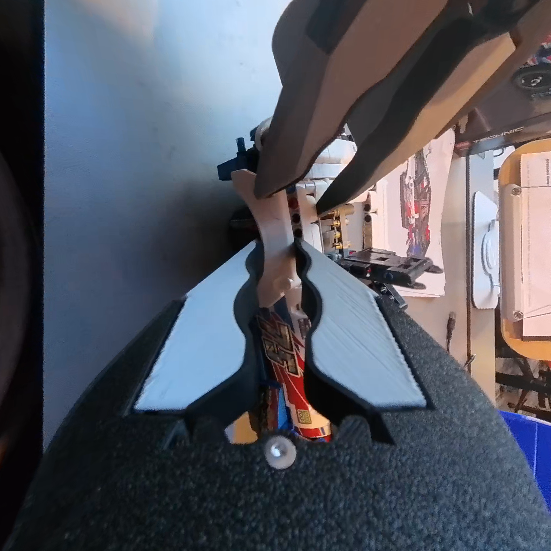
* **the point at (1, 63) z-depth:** 7.2 inches
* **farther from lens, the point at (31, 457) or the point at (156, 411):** The point at (31, 457)
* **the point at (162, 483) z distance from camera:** 1.9 inches
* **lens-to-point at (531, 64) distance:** 14.3 inches
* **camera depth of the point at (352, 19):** 3.0 inches
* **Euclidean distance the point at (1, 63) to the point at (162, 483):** 10.6 inches
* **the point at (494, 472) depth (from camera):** 2.0 inches
